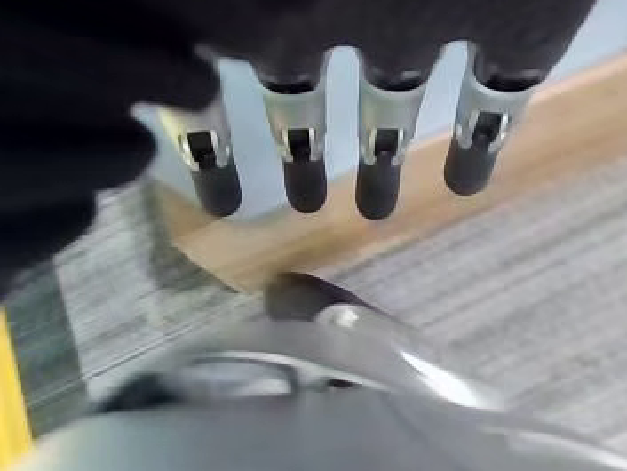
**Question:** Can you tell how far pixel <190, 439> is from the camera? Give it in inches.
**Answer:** Somewhere near 7 inches.

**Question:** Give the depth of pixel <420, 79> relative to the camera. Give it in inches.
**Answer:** Roughly 5 inches from the viewpoint.

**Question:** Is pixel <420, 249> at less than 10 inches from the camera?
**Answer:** No.

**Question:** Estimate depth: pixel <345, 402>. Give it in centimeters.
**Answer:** About 21 centimeters.

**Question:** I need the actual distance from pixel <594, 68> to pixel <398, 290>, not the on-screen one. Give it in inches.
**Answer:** Looks like 11 inches.

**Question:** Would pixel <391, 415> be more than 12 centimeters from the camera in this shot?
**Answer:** Yes.

